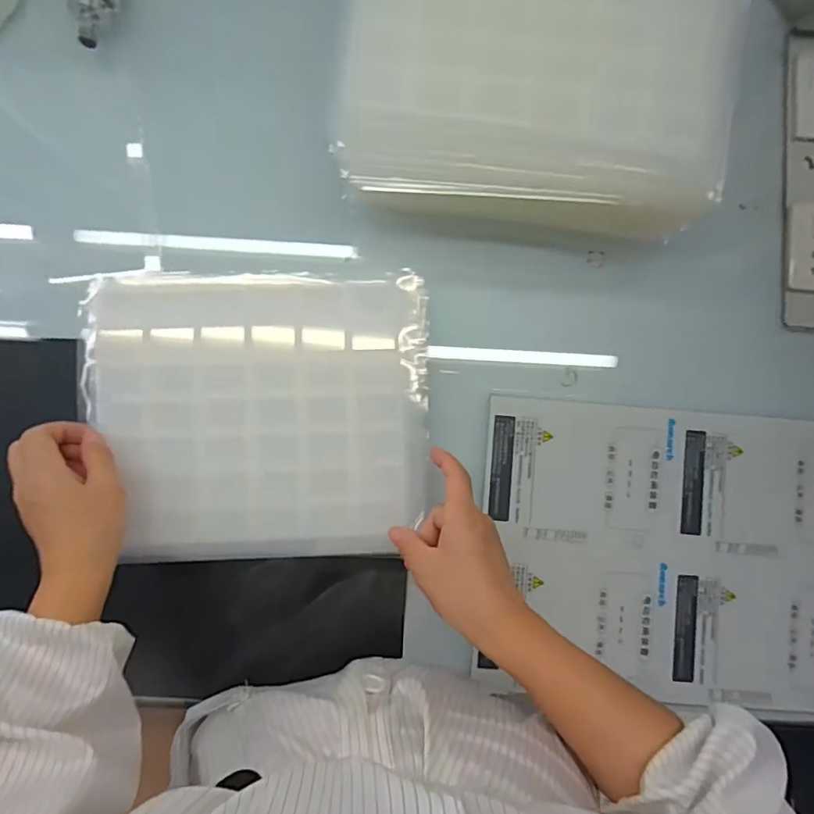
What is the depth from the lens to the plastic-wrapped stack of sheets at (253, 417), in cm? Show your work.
Edge pixels: (83, 417), (428, 417)
Actual size across the view ≈ 28.9 cm
Size in pixels = 428 − 83 = 345 px
Focal length ≈ 520 px
Depth = focal length × actual size / size in pixels = 520 × 28.9 / 345 = 43.6 cm
